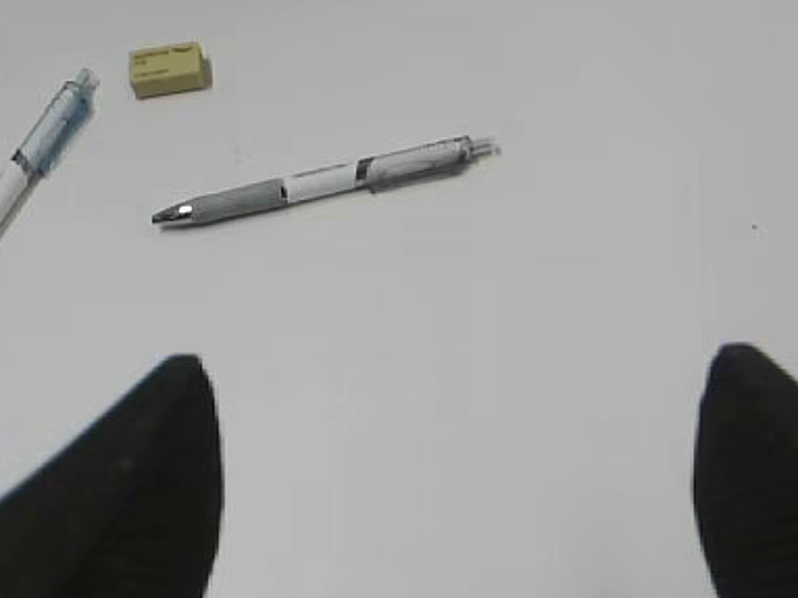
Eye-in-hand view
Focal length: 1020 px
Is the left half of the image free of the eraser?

no

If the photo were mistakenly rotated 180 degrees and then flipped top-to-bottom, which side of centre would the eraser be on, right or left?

right

